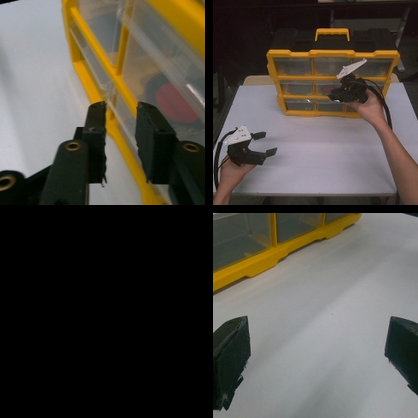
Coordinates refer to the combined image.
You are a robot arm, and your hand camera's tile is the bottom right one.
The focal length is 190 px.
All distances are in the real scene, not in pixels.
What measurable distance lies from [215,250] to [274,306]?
10.0 cm

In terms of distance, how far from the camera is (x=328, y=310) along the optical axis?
25.4 centimetres

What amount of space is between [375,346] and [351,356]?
34 millimetres

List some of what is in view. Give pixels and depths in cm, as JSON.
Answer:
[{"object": "case", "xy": [228, 264], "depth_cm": 24.7}]

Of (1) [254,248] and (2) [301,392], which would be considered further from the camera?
(1) [254,248]

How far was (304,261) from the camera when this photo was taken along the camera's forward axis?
32.5 centimetres

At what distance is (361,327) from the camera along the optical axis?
241mm

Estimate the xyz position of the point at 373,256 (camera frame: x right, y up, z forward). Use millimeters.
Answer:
(109, 113, 361)

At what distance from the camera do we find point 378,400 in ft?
0.598

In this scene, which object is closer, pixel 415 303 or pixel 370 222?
pixel 415 303

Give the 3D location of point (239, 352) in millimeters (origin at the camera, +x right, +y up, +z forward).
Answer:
(-33, -16, 79)

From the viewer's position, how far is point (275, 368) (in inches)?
7.51

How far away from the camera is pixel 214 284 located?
23.5 cm

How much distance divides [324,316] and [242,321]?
0.557 ft

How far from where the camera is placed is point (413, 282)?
0.319 m

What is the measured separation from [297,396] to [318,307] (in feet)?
0.397

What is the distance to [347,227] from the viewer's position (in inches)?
17.11
